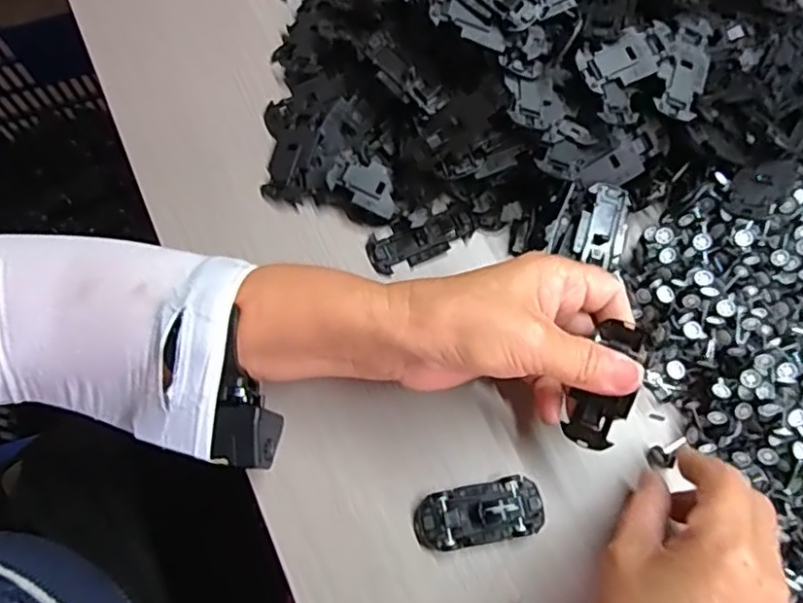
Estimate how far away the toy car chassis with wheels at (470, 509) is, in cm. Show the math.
Edges: (413, 528), (542, 501)
True size ≈ 6.9 cm
Size in pixels = √((542 - 413)² + (528 - 501)²) = 132 px
Focal length ≈ 630 px
Depth = focal length · true size / size in pixels = 630 · 6.9 / 132 = 32.9 cm
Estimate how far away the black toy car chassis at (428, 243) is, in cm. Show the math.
Edges: (368, 258), (477, 224)
True size ≈ 7.0 cm
Size in pixels = √((477 - 368)² + (258 - 224)²) = 114 px
Depth = focal length · true size / size in pixels = 630 · 7.0 / 114 = 38.7 cm
